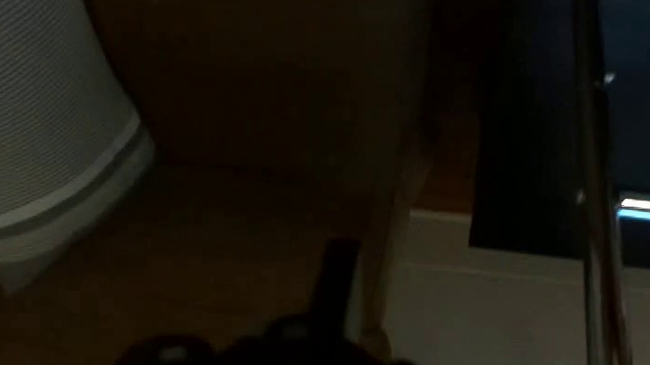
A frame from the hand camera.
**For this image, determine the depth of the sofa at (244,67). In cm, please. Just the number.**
94.6

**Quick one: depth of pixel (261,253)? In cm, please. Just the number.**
106.1

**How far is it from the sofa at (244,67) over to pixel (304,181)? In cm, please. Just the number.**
21.9

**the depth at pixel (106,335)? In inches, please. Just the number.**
41.3

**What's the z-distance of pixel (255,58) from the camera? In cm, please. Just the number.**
92.8

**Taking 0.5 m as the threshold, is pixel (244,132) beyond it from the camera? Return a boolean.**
True

